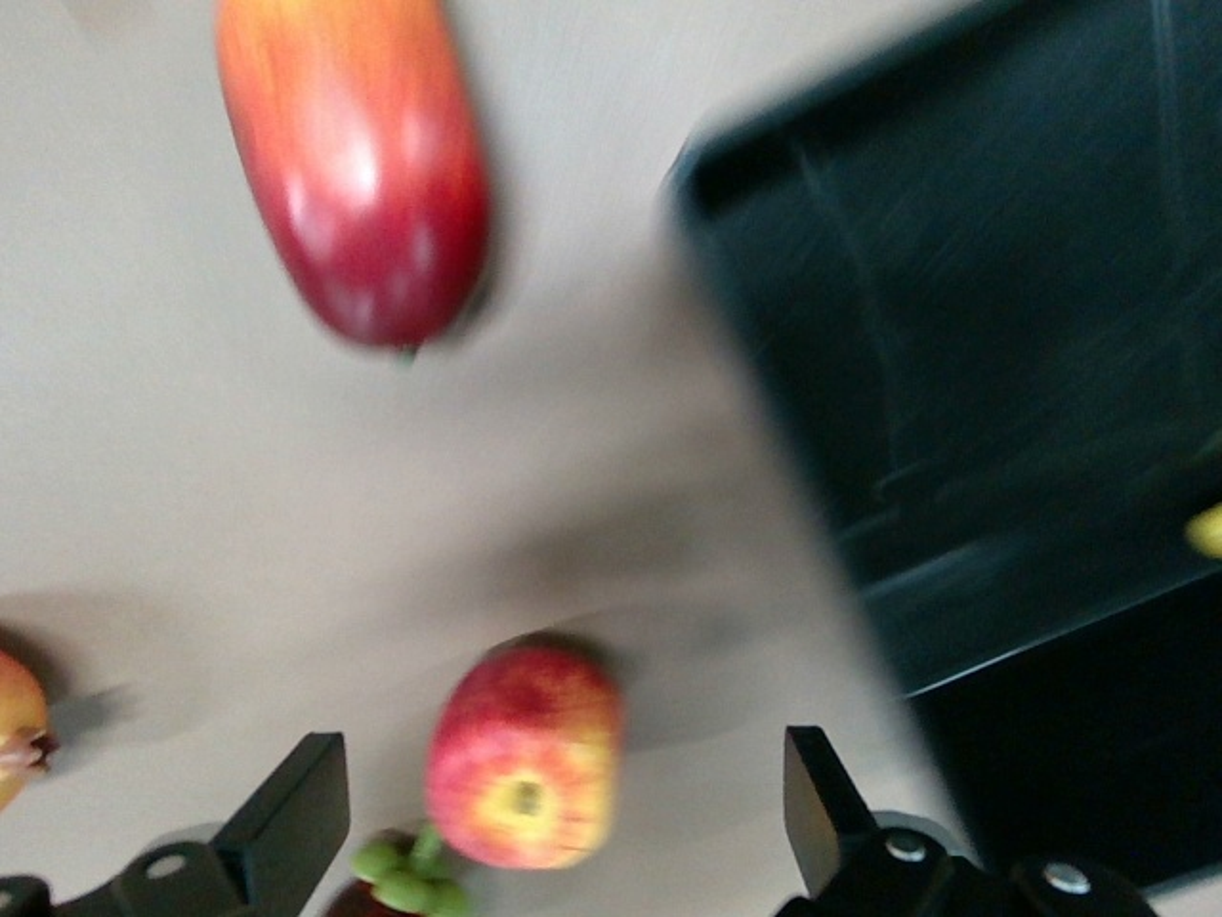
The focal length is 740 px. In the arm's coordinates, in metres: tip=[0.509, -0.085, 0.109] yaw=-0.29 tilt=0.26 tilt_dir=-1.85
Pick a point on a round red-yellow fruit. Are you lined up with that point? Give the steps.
Round red-yellow fruit: at (524, 753)
Going straight down, the gripper lands at: (587, 523)
Error right in the image ≈ -0.021 m
Error up in the image ≈ -0.056 m
Image right, in the arm's axes = (cos(yaw), sin(yaw)) = (cos(-0.29), sin(-0.29)) = (0.958, -0.286)
Image up, in the arm's axes = (-sin(yaw), cos(yaw)) = (0.286, 0.958)
Move = error right · image right + error up · image up = -0.021 · (0.958, -0.286) + (-0.056) · (0.286, 0.958) = (-0.036, -0.048) m
Goal = tip + move = (0.509, -0.085) + (-0.036, -0.048) = (0.473, -0.133) m
Distance to move = √((-0.036)² + (-0.048)²) = 0.060 m
Lined up (within 0.02 m)? 0.060 ≥ 0.02, so no
